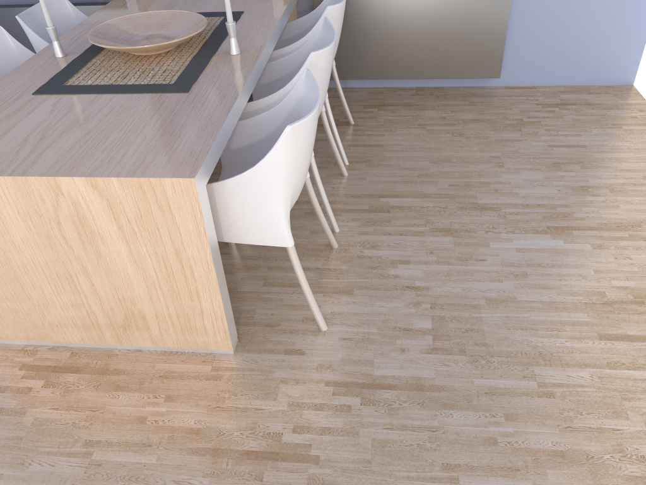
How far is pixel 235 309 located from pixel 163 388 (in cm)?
41

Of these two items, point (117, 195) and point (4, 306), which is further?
point (4, 306)

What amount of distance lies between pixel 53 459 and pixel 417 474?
42.5 inches

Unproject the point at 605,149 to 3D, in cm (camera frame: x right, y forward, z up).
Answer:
(149, 294, 49)

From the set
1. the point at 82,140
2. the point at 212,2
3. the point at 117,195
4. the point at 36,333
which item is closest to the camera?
the point at 117,195

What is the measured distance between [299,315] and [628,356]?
1.13 metres

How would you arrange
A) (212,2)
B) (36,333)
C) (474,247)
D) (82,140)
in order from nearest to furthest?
1. (82,140)
2. (36,333)
3. (474,247)
4. (212,2)

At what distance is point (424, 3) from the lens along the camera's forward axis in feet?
10.9

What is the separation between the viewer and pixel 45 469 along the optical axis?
1.65 metres

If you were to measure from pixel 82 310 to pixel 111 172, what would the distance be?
58 centimetres

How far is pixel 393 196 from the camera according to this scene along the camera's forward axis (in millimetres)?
2694

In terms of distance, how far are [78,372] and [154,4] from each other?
200 centimetres

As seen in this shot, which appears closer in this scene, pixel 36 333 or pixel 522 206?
pixel 36 333

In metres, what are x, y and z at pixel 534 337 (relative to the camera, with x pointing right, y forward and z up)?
(0.74, 1.95, -0.33)

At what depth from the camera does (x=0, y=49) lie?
2.54 metres

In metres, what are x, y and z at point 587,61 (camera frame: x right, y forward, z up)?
(1.65, 3.50, 1.13)

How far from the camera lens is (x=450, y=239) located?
241 cm

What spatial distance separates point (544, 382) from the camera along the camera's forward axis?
70.9 inches

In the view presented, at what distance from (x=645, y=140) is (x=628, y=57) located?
77 cm

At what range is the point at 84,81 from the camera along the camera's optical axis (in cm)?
213

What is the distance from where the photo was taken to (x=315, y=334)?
6.61ft

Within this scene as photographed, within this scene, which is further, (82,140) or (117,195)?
(82,140)

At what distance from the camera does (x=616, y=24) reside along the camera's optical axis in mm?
3351
